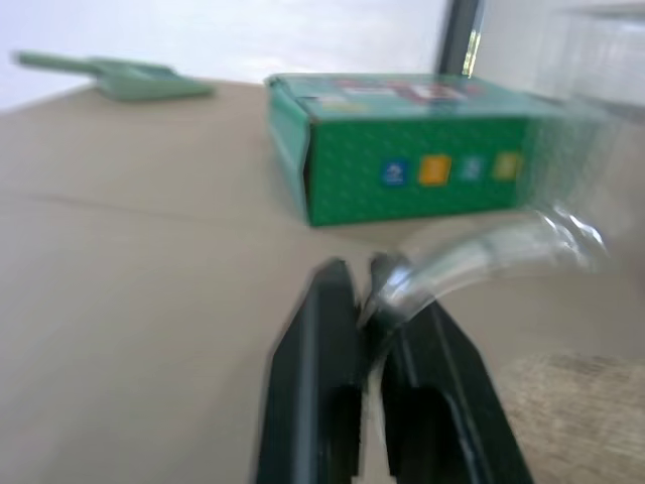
* **the surface at x=420, y=40 distance to camera:** 0.657 meters
* **the surface at x=283, y=348 range from camera:** 0.067 meters
* **depth of the surface at x=473, y=154:** 0.252 meters
* **the surface at x=283, y=348 → the surface at x=530, y=113 length:** 0.252 meters
* **depth reading for the surface at x=530, y=113:** 0.251 meters
* **estimated depth of the surface at x=429, y=327:** 0.069 meters
* **viewer distance to the surface at x=526, y=122:** 0.251 meters
